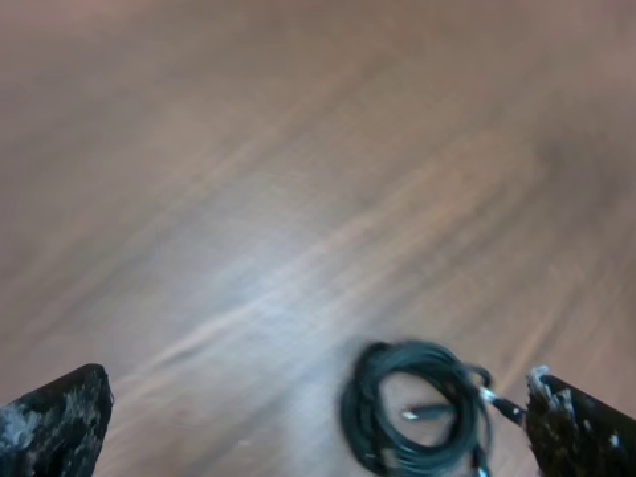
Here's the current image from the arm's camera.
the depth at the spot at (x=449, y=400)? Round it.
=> 0.31 m
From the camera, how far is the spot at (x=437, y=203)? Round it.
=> 0.37 m
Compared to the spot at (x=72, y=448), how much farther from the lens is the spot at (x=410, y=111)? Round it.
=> 0.32 m
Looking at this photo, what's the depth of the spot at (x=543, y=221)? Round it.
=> 0.38 m
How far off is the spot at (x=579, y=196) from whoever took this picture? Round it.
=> 0.40 m
